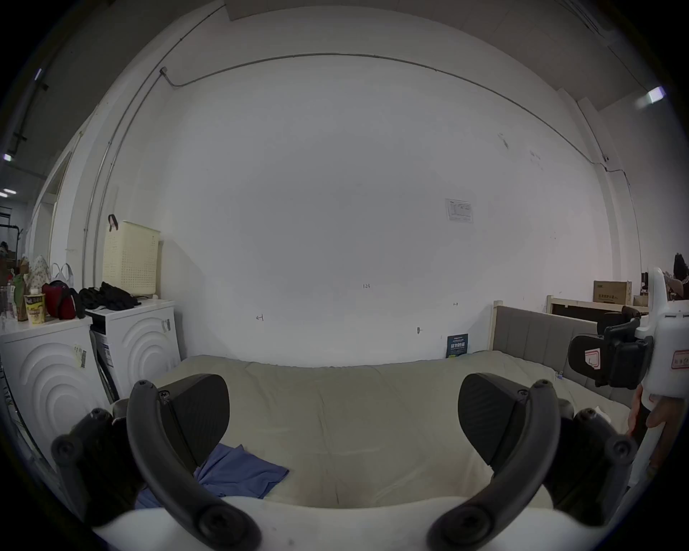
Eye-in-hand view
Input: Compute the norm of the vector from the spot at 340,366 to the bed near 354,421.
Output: 50.2 cm
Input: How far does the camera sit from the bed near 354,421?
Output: 60.1 cm
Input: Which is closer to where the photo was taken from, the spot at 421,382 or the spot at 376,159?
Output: the spot at 421,382
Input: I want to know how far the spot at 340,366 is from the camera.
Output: 110.0 cm
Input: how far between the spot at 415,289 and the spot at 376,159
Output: 87.7 cm
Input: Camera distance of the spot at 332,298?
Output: 117.6 cm
